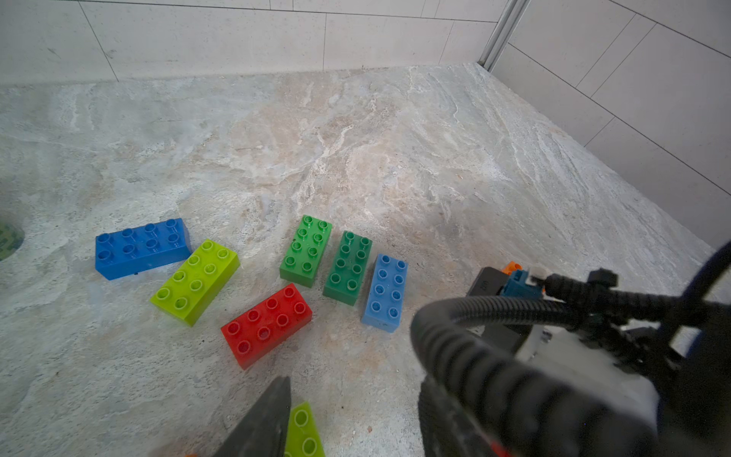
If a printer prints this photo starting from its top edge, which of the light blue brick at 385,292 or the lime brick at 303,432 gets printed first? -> The light blue brick.
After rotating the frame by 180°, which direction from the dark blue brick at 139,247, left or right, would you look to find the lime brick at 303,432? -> Left.
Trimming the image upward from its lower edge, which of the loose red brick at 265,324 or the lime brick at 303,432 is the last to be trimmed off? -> The loose red brick.
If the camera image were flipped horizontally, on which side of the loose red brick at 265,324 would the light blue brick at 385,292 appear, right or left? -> Left.
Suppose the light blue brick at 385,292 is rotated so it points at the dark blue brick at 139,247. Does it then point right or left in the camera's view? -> Left.
